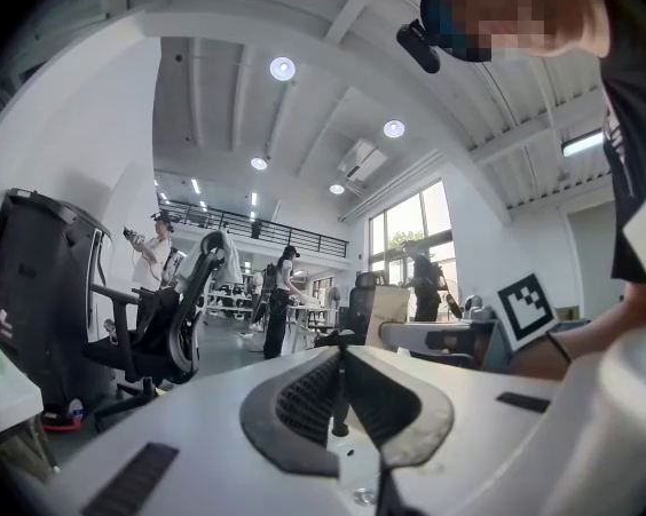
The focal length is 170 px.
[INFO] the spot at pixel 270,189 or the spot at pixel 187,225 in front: The spot at pixel 187,225
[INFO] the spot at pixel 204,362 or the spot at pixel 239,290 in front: The spot at pixel 204,362
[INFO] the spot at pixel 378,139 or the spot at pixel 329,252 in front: The spot at pixel 378,139
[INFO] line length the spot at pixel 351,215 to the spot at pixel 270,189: 3.22 m
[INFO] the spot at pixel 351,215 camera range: 6.57 m
